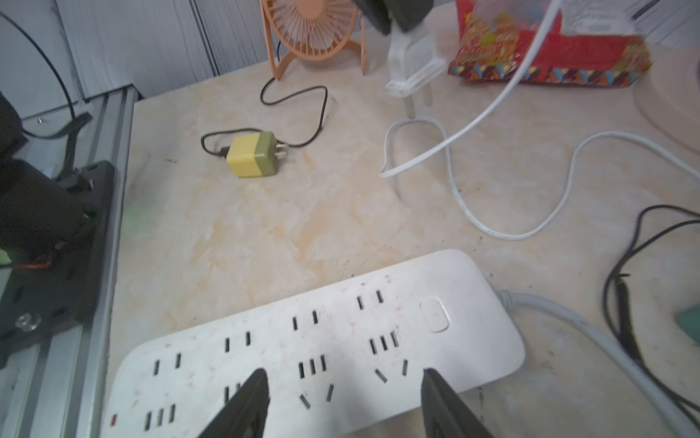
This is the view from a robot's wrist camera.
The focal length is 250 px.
Question: Say the move that gets the fingers lined up with the pale plug at pixel (412, 65).
Answer: Right 3.0 cm, up 10.0 cm

Question: aim check on the power strip at pixel (322, 333), tolerance 5 cm
Yes or no?
Answer: Yes

Question: The pale plug at pixel (412, 65) — how far ahead of the fingertips along the approach axis?
Answer: About 7.1 cm

